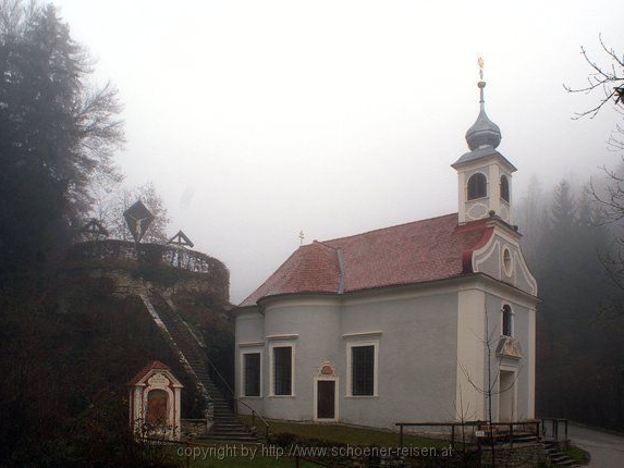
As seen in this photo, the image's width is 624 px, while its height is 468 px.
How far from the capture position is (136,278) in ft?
111

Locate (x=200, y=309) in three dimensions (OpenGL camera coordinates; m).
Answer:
(-5.85, -3.98, -34.67)

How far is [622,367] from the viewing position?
37.9m

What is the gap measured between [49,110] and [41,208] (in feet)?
22.2

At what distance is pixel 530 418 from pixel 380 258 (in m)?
8.88

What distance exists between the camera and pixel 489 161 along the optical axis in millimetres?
25967

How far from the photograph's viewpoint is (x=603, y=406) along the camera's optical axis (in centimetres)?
3733

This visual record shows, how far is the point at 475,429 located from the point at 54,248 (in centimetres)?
2376

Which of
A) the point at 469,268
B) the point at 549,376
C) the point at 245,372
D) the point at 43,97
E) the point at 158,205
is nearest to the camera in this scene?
the point at 469,268

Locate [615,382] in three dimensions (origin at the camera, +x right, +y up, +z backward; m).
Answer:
(17.09, -8.36, -36.99)

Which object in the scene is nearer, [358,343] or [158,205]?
[358,343]

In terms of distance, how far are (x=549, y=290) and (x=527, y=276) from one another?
23.0 metres

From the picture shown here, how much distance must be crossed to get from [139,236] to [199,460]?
24.3 meters

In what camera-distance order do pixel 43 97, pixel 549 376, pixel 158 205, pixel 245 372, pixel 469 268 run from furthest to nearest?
pixel 158 205, pixel 549 376, pixel 43 97, pixel 245 372, pixel 469 268

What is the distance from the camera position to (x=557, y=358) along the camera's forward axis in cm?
4380

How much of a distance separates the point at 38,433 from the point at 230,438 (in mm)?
9662

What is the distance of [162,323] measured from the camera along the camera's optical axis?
3010cm

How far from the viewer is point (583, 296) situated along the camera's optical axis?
47264 millimetres

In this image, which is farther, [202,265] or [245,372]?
[202,265]

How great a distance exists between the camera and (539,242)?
6388cm

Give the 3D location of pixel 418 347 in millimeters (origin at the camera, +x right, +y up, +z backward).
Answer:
(3935, -4195, -24256)

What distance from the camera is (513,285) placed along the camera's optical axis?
25777mm

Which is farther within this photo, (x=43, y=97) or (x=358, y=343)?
(x=43, y=97)
